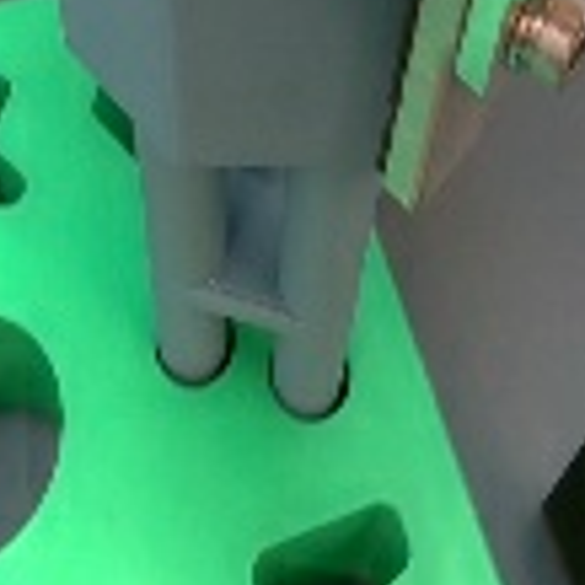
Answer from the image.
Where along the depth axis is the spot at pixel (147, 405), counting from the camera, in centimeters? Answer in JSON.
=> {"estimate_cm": 22.0}
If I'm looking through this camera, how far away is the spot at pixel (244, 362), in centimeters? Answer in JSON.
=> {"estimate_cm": 22.5}
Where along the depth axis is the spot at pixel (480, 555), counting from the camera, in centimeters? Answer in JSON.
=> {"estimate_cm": 21.2}
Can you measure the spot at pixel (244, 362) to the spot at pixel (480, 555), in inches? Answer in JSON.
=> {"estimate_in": 2.7}
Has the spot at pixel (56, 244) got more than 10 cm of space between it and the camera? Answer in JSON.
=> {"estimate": true}
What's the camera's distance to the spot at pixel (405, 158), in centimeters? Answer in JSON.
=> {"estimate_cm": 13.5}
